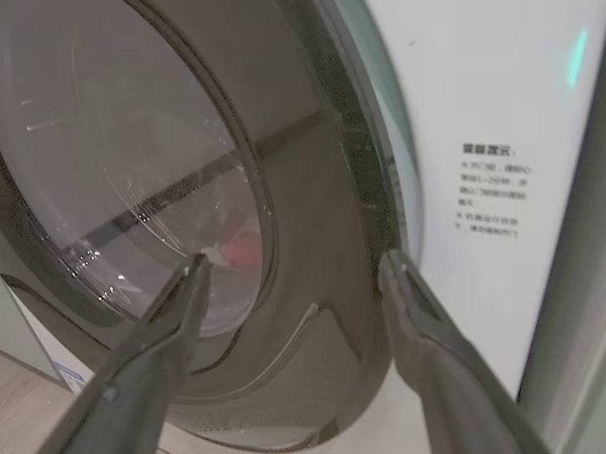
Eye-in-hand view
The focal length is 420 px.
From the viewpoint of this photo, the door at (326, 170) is 19.0 centimeters away.
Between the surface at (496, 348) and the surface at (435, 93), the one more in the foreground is the surface at (435, 93).
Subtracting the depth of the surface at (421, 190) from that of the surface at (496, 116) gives -3.5 centimeters.
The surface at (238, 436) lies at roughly 34.6 centimeters from the camera.
